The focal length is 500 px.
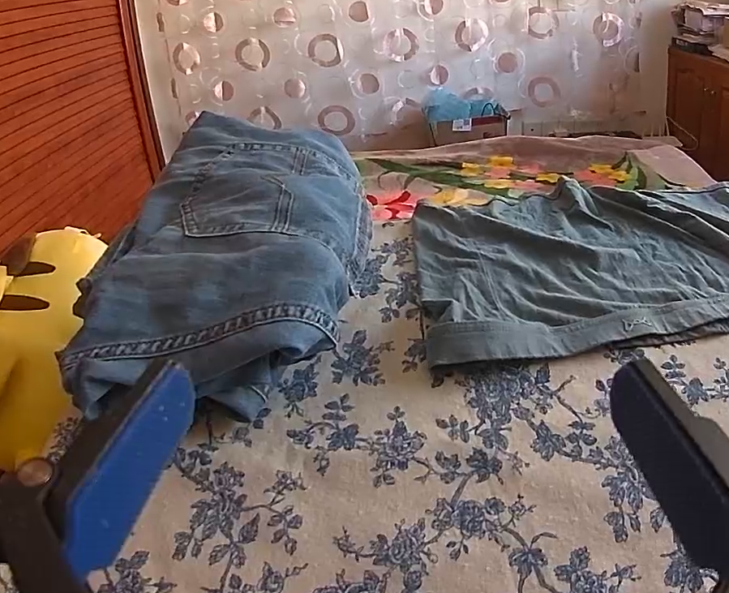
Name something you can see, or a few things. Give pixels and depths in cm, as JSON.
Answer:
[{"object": "bed", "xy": [409, 533], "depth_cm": 24.0}, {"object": "yellow plush toy", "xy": [2, 340], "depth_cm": 54.7}]

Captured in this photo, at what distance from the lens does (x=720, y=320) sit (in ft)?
1.03

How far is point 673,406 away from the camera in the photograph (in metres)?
0.08

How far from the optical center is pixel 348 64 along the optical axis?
1.99 metres

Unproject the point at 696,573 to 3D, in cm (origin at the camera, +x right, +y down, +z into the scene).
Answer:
(15.7, 14.7, 17.9)

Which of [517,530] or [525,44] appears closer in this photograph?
[517,530]

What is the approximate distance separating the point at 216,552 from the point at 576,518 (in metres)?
0.19

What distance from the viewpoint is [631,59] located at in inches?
71.99

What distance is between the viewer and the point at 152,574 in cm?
22.5

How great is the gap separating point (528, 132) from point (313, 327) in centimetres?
208.3

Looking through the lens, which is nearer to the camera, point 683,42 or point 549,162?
point 549,162

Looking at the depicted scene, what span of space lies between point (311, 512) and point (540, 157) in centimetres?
134.5

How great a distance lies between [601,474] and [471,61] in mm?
2077

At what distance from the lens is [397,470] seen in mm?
275

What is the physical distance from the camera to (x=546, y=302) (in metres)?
0.37

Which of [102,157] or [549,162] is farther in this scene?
[549,162]

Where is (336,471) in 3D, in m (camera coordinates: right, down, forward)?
(-0.017, 0.103, 0.279)

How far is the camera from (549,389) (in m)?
0.31
